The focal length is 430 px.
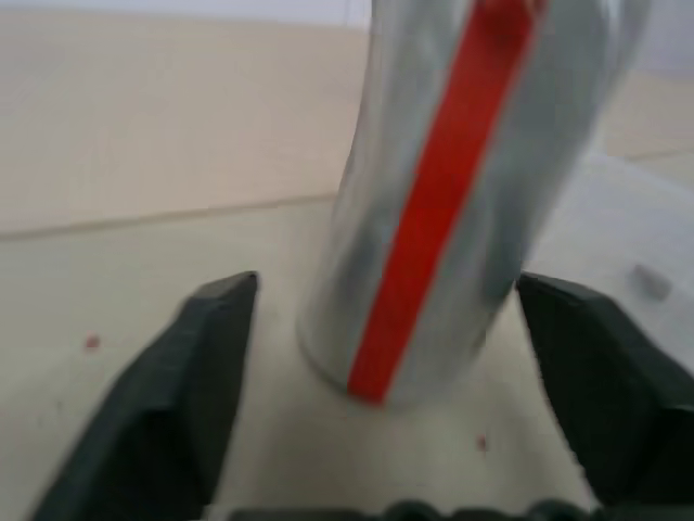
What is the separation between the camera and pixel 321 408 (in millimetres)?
104

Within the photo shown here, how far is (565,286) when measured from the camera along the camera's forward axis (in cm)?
8.8

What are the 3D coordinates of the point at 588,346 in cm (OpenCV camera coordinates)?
(4.2, 1.5, 7.4)

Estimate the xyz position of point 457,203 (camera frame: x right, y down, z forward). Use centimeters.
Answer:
(1.9, -1.0, 7.2)

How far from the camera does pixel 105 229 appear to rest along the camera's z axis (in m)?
0.153

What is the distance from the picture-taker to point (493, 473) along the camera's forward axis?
0.322 feet

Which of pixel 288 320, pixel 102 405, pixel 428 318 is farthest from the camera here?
pixel 288 320

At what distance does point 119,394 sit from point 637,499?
8.0 centimetres

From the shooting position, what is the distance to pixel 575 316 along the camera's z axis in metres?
0.078

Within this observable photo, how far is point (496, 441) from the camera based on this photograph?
4.09 inches

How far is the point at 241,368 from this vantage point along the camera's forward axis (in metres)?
0.085

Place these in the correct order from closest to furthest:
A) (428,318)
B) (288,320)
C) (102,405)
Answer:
(102,405) < (428,318) < (288,320)

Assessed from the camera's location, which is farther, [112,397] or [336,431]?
[336,431]

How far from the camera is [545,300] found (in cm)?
9.0

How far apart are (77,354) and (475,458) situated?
0.331 feet

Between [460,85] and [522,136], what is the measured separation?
13 mm

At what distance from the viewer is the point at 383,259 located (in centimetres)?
7.6

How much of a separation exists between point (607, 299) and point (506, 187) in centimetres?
2.9

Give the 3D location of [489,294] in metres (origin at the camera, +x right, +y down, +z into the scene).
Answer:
(0.030, 0.007, 0.089)

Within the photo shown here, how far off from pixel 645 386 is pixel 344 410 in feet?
0.212

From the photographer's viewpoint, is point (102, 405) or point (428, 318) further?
point (428, 318)

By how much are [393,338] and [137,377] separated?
5.1cm
